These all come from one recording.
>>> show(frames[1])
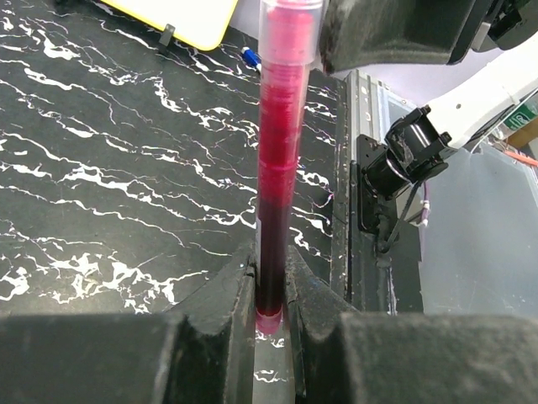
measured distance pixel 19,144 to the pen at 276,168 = 15.5 inches
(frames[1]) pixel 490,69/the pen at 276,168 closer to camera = The pen at 276,168
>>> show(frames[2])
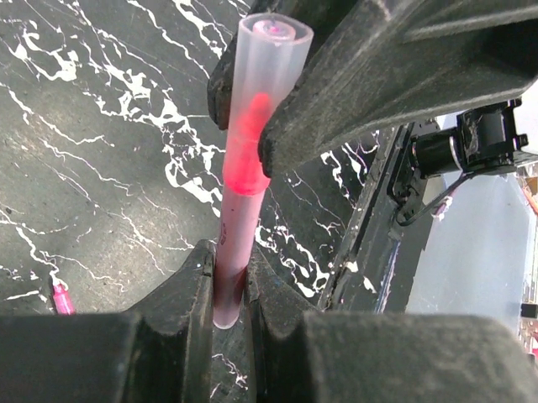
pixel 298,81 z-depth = 2.7 inches
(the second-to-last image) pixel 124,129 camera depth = 17.5 inches
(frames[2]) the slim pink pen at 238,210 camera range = 3.7 inches
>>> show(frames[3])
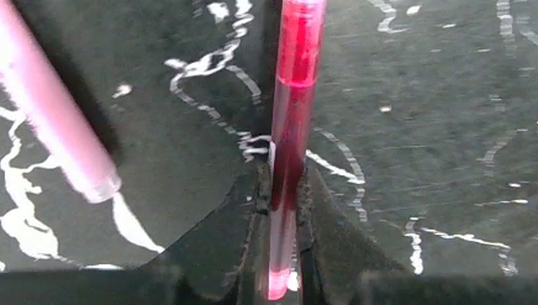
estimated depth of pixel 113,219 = 6.4 inches
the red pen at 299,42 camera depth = 4.6 inches
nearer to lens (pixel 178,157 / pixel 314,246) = Pixel 314,246
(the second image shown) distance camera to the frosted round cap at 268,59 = 2.6 inches
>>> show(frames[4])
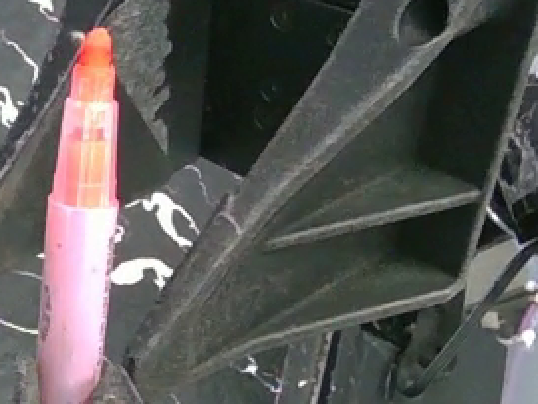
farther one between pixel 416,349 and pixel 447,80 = Pixel 416,349
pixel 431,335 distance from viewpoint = 21.7 inches
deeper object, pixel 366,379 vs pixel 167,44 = Pixel 366,379
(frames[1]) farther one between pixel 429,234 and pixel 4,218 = Pixel 429,234
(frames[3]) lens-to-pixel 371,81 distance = 5.6 inches
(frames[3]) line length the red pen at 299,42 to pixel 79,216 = 3.4 inches
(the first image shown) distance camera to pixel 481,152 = 32.6 inches
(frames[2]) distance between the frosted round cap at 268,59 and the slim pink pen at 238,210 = 1.6 inches
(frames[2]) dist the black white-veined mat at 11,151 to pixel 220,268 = 7.5 inches
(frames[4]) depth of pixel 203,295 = 5.9 inches
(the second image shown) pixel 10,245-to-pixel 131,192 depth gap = 2.3 inches
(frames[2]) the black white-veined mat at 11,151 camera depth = 8.6 inches
